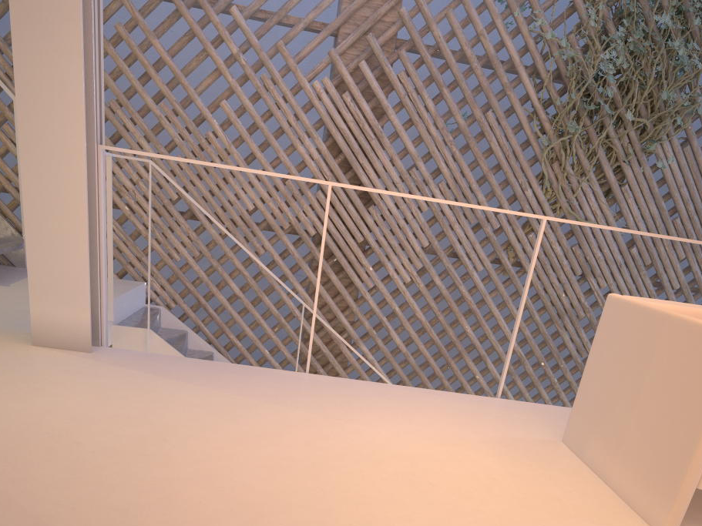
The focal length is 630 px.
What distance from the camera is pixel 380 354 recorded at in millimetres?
4784

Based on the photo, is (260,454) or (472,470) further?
(472,470)

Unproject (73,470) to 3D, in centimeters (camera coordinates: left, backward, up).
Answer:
(44, -96, -31)

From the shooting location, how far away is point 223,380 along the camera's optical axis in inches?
63.3

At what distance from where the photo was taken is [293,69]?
307 centimetres

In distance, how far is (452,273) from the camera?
3274mm

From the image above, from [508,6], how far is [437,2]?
4.66ft

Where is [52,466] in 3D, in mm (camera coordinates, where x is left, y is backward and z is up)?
(479, -964, -304)

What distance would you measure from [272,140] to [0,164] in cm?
112

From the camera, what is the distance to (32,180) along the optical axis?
64.9 inches

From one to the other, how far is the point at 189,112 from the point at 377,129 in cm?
185

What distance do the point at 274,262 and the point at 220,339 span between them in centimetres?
171

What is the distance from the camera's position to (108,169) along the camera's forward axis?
2.37m

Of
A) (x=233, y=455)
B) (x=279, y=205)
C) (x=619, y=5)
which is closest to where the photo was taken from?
(x=233, y=455)

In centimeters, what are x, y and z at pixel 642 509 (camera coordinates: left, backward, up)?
(-54, -111, -43)

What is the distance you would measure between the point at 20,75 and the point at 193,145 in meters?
1.40

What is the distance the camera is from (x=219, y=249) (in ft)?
15.3

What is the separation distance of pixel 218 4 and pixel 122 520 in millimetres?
2596

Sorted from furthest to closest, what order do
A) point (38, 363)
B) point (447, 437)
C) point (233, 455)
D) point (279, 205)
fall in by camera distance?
1. point (279, 205)
2. point (38, 363)
3. point (447, 437)
4. point (233, 455)

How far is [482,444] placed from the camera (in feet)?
4.59

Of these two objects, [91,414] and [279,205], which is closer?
[91,414]

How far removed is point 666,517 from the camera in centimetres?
103

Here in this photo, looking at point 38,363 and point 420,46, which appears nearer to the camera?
point 38,363
